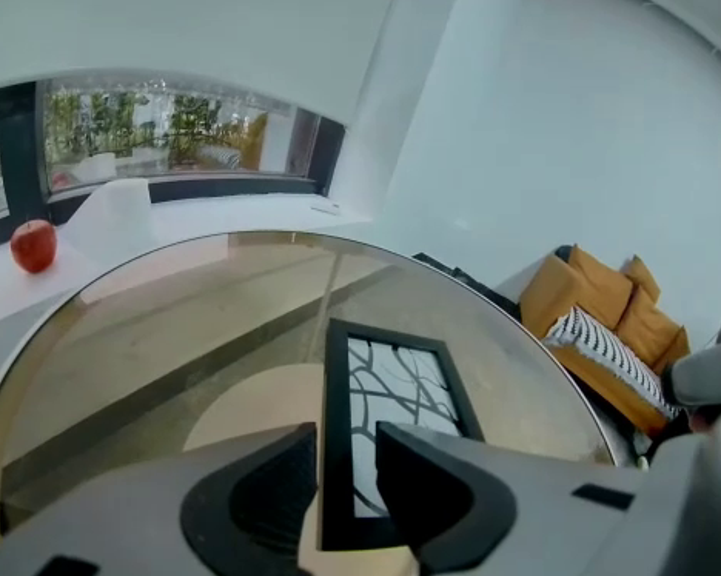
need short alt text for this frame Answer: A gripper reaches toward a black-framed picture on a round glass table in a white room.
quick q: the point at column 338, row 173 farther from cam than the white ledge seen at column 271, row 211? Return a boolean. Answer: True
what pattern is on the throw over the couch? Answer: black and white stripes
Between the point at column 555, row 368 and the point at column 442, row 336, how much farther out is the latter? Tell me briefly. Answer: Roughly 12.2cm.
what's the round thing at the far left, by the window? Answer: a red apple
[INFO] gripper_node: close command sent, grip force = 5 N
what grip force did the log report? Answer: The log reported a grip force of 5 N.
